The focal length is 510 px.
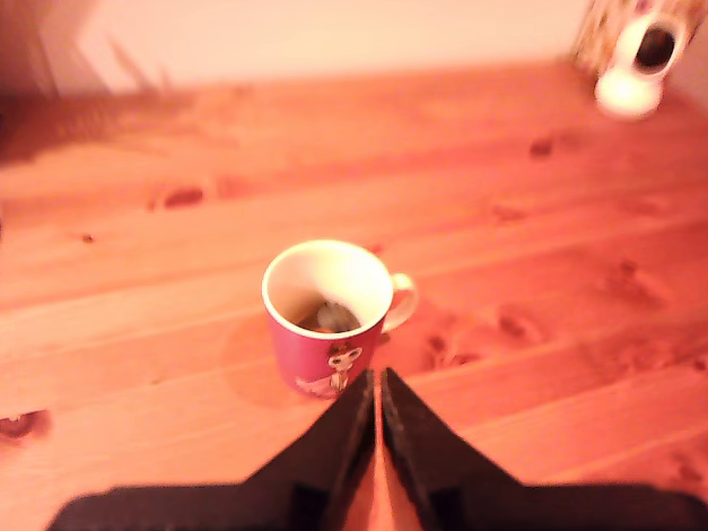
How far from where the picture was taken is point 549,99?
25.53 inches

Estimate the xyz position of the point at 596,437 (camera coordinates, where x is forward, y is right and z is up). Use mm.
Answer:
(330, 157, -112)

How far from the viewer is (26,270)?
37.8cm

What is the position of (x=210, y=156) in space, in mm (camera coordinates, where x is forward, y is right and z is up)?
(499, -140, 106)

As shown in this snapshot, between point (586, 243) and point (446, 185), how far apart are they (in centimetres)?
13.9

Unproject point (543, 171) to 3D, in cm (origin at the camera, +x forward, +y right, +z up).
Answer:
(53.7, 19.9, 9.9)

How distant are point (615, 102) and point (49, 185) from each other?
65.3 cm

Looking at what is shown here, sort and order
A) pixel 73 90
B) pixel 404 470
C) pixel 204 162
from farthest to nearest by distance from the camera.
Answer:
pixel 73 90
pixel 204 162
pixel 404 470

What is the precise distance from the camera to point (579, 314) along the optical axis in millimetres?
403

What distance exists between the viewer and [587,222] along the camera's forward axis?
1.591 feet

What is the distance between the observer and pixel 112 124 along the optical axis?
20.46 inches

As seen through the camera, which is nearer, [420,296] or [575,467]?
[575,467]

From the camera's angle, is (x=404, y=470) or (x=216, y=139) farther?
(x=216, y=139)

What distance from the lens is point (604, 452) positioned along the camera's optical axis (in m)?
0.32

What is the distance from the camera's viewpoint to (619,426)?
337mm

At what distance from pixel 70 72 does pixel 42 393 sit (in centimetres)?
42.8

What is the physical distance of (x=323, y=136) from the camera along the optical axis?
544 mm

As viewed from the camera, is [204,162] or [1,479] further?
[204,162]

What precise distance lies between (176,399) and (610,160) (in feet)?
1.65

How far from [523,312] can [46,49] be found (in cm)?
59.0

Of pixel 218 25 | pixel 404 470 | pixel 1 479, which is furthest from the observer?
pixel 218 25

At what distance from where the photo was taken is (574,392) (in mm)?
352

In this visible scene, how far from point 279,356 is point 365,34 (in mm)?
533
